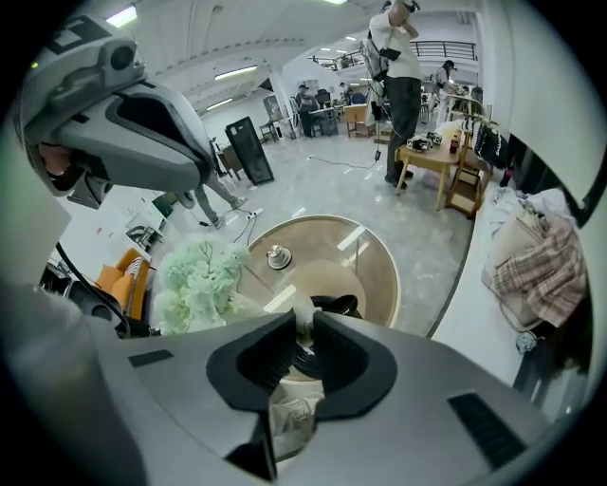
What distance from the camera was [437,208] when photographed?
3.343ft

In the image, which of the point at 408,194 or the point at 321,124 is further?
the point at 321,124

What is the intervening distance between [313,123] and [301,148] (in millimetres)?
1409

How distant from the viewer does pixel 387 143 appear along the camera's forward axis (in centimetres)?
231.4

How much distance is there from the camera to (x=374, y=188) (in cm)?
146.0

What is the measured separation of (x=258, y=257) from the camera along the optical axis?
638 mm

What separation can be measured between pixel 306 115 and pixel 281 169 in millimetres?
2685

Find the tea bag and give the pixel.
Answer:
[289, 418]

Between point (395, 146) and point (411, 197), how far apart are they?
522mm

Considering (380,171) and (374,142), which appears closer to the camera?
(380,171)

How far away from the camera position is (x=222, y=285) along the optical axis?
0.182 meters

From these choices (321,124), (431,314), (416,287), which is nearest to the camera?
(431,314)

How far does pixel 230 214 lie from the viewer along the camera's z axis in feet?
6.443

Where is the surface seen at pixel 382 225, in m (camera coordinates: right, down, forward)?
(0.638, -0.140, 1.105)

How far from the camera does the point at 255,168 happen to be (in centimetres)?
214.2

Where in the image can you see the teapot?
[337,306]

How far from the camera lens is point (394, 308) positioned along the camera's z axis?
33.7 cm

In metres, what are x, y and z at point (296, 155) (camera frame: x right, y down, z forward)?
(-0.227, -2.024, 3.020)

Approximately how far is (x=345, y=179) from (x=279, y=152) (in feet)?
9.754
